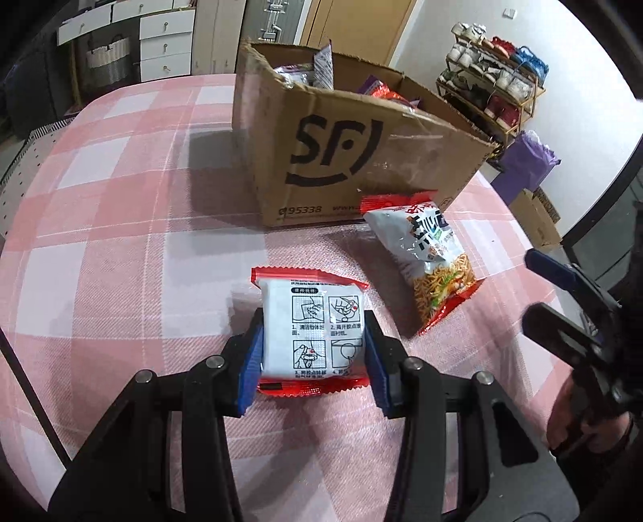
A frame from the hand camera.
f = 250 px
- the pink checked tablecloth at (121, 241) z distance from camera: 0.15 m
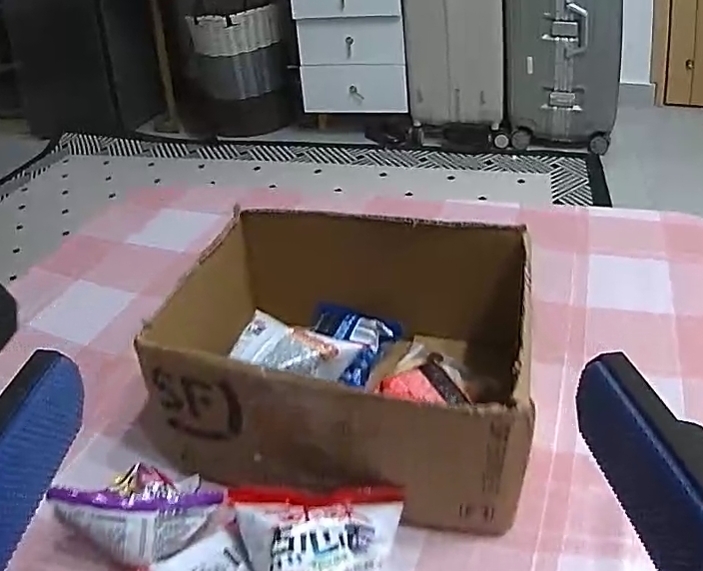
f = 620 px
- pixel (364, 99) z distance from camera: 2.17 m
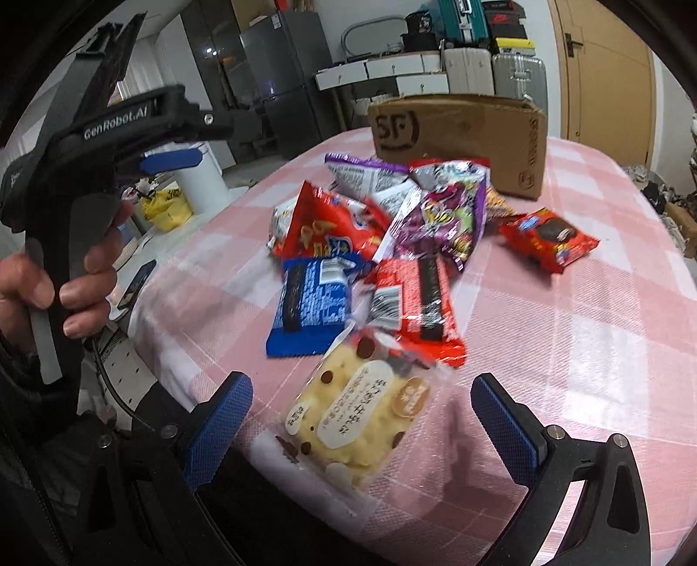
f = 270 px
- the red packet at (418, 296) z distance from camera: 0.16 m
